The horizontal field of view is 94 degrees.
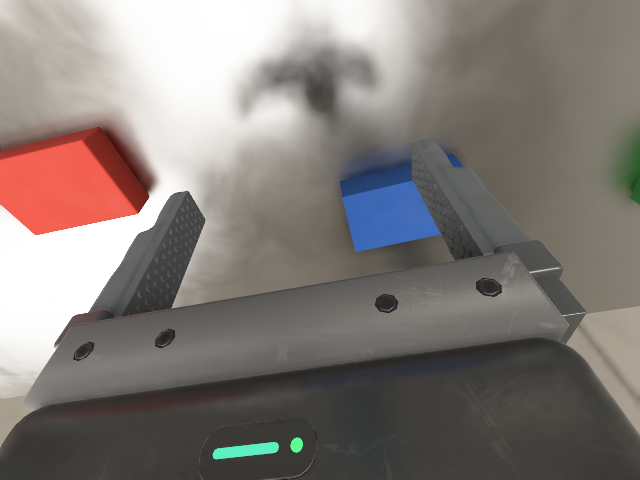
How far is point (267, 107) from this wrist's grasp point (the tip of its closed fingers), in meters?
0.085

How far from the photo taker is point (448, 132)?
0.221 meters

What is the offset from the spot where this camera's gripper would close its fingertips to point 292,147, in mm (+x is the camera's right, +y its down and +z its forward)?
(-11, -41, 71)

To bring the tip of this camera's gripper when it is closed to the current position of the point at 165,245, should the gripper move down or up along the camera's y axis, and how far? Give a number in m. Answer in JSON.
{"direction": "down", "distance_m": 0.030}

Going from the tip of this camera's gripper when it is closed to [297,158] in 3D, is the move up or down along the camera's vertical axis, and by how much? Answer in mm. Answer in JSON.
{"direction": "up", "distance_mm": 34}

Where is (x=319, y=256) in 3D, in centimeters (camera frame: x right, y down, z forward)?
(-0.1, 1.6, 30.0)

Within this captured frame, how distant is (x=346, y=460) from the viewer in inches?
1.74

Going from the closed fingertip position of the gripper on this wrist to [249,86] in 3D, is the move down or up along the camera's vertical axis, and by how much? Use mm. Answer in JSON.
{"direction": "up", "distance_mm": 71}

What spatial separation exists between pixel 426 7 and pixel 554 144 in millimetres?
146

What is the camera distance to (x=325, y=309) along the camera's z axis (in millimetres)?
65

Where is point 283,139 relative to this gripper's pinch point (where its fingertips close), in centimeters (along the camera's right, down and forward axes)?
(-1.7, -4.5, 6.7)

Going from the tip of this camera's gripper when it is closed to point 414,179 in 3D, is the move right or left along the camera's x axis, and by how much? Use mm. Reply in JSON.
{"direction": "right", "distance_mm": 55}

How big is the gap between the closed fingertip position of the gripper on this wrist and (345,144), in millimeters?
88

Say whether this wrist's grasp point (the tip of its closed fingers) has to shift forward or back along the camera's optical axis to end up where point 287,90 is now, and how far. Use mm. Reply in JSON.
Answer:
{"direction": "forward", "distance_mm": 45}

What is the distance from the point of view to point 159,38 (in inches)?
6.91

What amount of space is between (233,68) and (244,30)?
0.072 ft

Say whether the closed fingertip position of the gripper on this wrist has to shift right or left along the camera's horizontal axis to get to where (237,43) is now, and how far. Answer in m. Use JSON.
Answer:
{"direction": "left", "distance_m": 0.039}

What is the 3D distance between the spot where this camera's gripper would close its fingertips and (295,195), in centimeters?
10.0

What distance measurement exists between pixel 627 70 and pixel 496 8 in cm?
10.6

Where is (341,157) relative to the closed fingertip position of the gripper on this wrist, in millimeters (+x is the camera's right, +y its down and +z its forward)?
(26, -35, 78)
